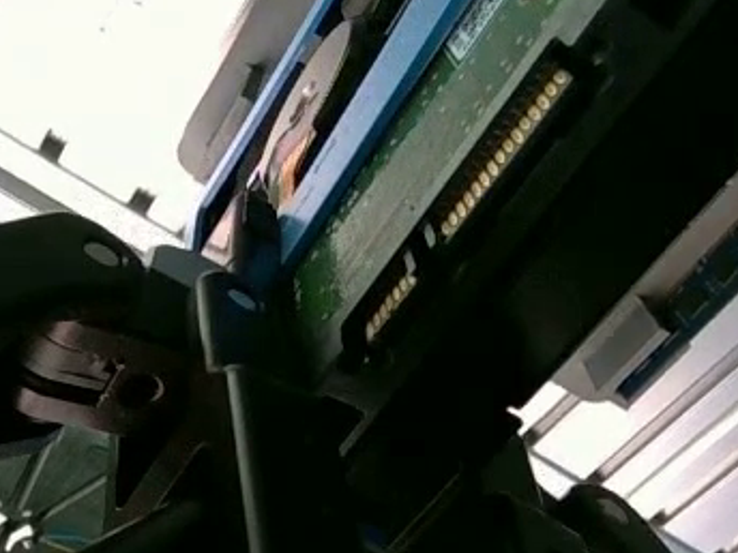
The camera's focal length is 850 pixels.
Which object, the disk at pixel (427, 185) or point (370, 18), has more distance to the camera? point (370, 18)
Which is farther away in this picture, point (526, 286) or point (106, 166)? point (106, 166)
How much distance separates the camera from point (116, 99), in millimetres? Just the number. 315
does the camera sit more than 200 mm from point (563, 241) Nope
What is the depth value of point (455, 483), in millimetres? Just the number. 116
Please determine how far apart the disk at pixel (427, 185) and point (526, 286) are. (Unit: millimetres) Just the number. 20
